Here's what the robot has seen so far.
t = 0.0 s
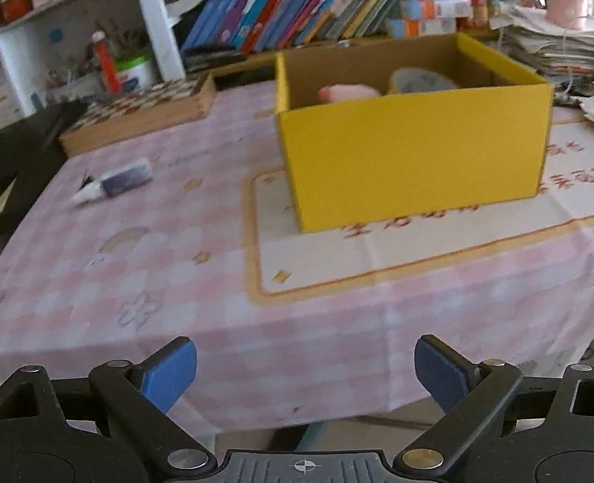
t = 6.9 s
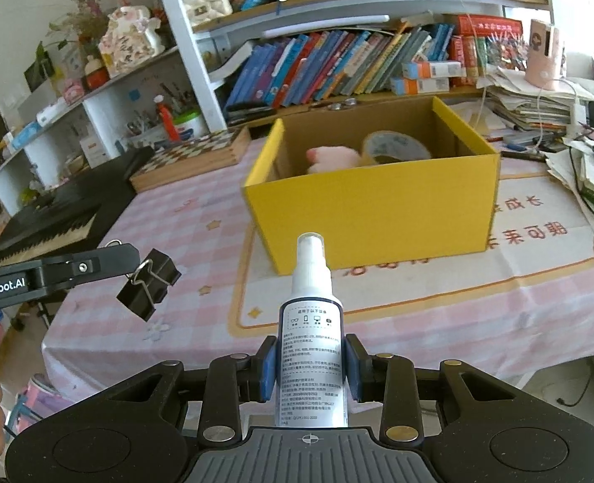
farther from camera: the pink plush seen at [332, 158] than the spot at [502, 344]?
Yes.
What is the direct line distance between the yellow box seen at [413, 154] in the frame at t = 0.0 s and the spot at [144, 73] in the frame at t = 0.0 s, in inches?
~27.5 inches.
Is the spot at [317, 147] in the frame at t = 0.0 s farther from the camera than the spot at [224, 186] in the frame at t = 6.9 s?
No.
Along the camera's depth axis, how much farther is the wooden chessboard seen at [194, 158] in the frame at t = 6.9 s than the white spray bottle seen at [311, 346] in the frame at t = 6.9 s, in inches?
~20.7 inches.
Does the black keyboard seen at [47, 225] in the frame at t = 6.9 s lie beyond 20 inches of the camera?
Yes.
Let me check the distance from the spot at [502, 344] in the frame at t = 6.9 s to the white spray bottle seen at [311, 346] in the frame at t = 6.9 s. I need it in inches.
~10.2 inches.
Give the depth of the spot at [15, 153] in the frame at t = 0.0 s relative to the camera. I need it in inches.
~25.5 inches.
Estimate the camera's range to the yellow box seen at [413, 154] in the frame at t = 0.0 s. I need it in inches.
~12.2 inches.
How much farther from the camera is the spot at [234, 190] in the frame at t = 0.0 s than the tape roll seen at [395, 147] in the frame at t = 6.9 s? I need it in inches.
3.1 inches.
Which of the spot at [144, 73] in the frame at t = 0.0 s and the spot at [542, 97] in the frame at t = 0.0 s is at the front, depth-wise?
The spot at [542, 97] in the frame at t = 0.0 s.
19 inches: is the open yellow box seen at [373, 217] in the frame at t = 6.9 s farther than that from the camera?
No.
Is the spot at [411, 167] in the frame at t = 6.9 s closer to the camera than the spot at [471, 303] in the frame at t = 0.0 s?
Yes.
